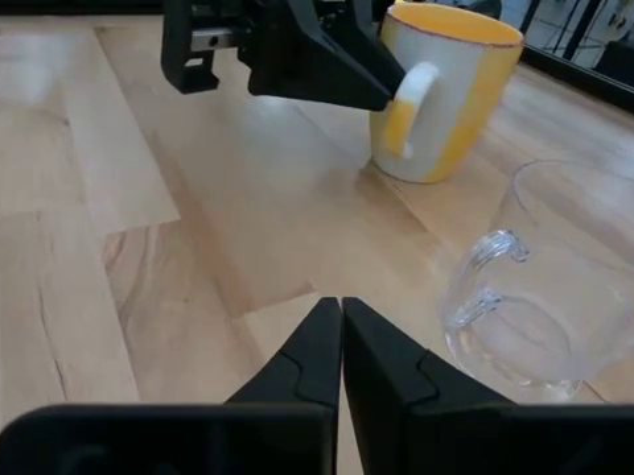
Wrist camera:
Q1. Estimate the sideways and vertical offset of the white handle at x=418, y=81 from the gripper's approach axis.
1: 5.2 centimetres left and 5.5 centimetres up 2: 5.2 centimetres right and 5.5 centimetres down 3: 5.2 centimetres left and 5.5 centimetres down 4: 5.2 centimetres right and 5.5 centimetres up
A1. 4: 5.2 centimetres right and 5.5 centimetres up

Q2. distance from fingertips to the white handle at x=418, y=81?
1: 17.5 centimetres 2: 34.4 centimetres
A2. 1: 17.5 centimetres

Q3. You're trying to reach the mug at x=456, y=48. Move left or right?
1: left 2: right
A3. 2: right

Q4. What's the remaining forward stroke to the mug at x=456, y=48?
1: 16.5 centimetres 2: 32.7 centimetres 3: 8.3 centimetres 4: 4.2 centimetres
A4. 1: 16.5 centimetres

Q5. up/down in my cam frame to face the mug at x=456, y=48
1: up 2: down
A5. 1: up

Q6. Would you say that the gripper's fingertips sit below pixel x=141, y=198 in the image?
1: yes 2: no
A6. 1: yes

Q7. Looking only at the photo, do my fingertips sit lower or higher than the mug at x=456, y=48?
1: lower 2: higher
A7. 1: lower

